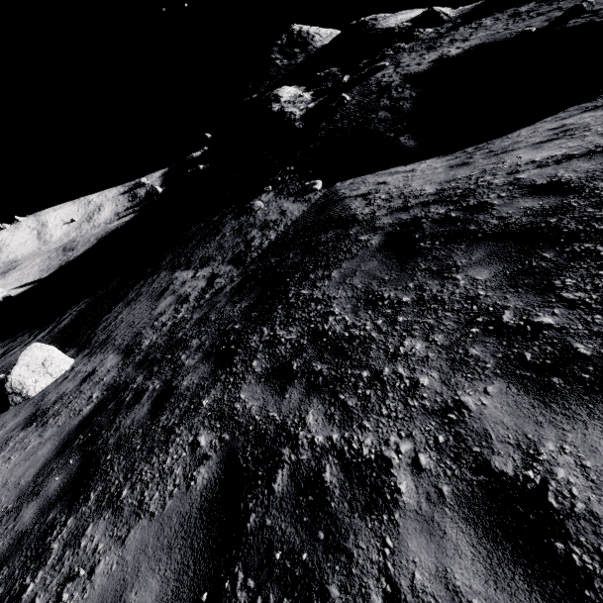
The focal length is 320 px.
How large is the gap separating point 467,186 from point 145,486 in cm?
624

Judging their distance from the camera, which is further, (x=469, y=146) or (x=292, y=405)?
(x=469, y=146)

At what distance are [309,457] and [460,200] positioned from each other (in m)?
4.57

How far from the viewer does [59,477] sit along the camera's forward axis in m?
4.08

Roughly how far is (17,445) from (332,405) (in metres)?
6.23

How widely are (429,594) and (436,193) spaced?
19.3ft

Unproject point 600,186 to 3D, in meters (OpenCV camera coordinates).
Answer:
(3.41, -1.31, 3.64)

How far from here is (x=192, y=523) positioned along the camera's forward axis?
250cm

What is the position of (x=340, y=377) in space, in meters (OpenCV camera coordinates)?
(0.37, 0.73, 3.05)

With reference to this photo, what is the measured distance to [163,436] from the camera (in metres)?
3.59

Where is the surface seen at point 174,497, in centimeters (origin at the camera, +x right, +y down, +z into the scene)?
(-111, 172, 278)

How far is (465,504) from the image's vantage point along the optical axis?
5.90ft

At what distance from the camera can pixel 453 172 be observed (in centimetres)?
697

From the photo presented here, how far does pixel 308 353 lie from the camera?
3.59m

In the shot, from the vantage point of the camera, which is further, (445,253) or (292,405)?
(445,253)

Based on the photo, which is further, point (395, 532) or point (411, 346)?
point (411, 346)

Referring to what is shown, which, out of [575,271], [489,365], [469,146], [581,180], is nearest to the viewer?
[489,365]

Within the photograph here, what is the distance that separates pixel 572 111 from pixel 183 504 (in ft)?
35.7

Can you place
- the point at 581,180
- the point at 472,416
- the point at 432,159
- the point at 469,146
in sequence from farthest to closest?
the point at 432,159, the point at 469,146, the point at 581,180, the point at 472,416

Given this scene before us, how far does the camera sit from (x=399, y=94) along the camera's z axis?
52.7 ft

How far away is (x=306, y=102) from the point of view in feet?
81.0

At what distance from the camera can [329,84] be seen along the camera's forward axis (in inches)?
1016

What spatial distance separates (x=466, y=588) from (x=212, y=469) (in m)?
2.08
